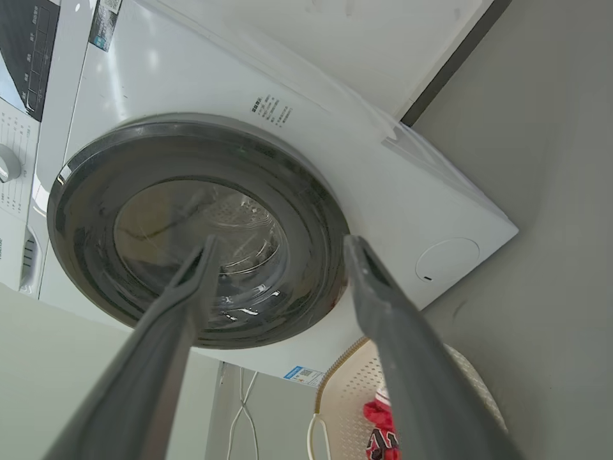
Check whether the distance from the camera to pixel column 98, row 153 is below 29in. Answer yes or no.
yes
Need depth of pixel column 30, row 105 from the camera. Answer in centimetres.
That's 38.0cm.
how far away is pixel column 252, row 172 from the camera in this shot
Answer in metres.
About 0.411m from the camera.
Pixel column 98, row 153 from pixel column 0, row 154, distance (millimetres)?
~191mm
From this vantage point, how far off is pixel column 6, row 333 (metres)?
It's about 1.055m away.
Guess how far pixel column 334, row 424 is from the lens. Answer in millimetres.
Close to 630mm.
